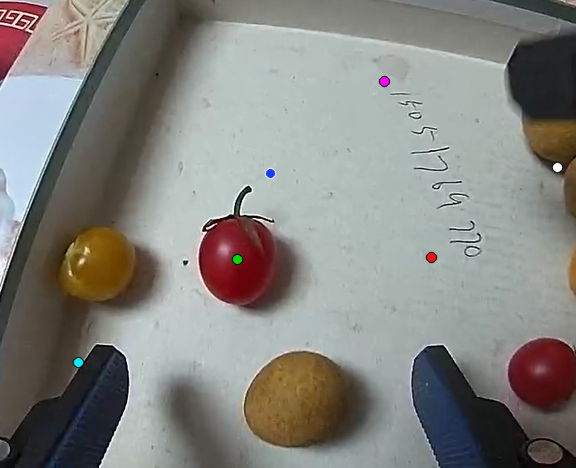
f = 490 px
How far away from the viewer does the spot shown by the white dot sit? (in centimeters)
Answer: 15.4 cm.
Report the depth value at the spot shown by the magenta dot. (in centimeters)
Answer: 16.9 cm.
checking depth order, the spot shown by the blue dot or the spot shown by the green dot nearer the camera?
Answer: The spot shown by the green dot.
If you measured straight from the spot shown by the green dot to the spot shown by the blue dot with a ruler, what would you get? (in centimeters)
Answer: 4.0 cm.
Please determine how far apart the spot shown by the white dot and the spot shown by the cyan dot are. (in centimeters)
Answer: 17.2 cm.
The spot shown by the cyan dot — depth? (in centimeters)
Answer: 14.0 cm.
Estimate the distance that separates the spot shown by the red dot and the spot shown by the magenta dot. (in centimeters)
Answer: 6.7 cm.
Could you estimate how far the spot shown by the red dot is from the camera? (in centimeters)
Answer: 14.5 cm.
